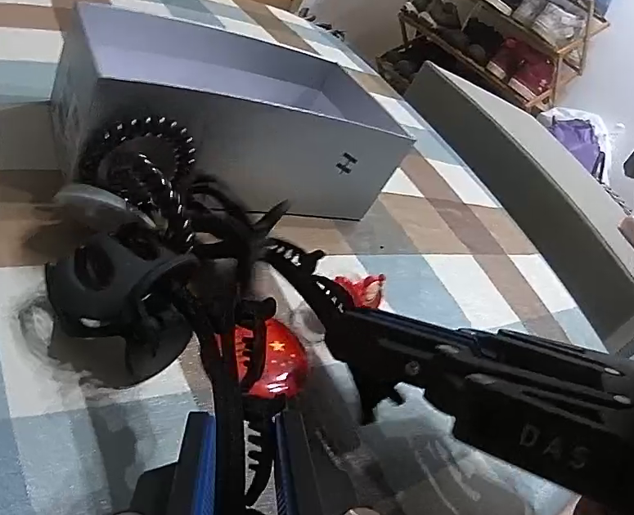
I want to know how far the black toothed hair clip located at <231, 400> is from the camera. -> 119 mm, roughly.
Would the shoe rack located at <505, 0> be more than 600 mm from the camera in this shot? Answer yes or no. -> Yes
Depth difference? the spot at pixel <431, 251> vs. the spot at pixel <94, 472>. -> About 211 mm further away.
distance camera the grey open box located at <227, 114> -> It's roughly 209 mm from the lens.
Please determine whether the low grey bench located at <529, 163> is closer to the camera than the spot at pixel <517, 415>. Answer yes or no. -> No
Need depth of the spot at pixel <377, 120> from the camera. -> That's 304 mm.
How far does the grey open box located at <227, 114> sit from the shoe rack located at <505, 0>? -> It comes to 1577 mm.
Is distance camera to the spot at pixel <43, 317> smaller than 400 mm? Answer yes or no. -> Yes
